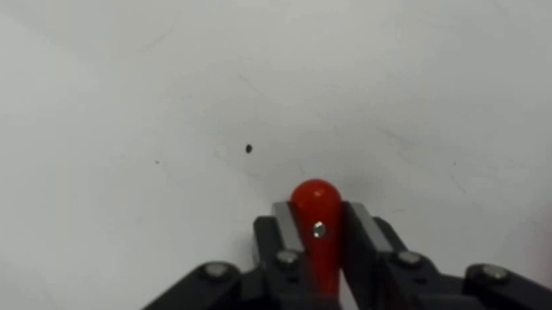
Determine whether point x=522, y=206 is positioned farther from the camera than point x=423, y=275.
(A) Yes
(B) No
A
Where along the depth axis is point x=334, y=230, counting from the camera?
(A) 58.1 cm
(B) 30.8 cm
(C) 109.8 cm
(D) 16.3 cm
D
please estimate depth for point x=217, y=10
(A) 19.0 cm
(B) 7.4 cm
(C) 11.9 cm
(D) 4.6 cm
A
